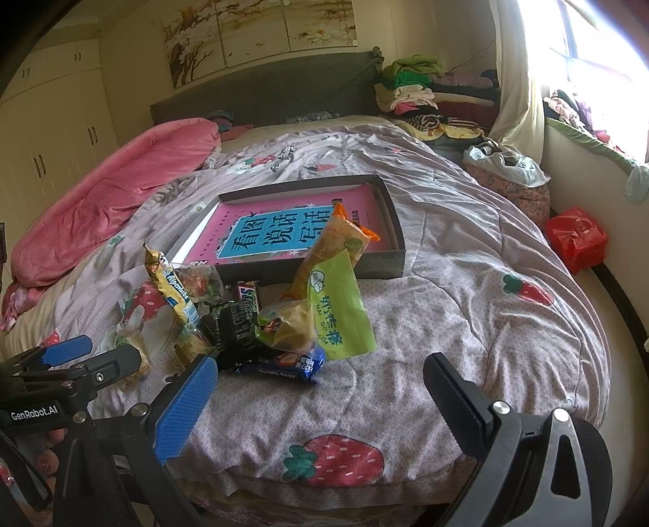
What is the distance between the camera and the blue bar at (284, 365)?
18.4 centimetres

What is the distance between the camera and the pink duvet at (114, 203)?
53.8 centimetres

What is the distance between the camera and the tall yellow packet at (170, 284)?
20.4 centimetres

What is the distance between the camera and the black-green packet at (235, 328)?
19.8 centimetres

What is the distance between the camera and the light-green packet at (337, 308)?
17.3 centimetres

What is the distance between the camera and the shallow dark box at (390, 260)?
23.9 centimetres

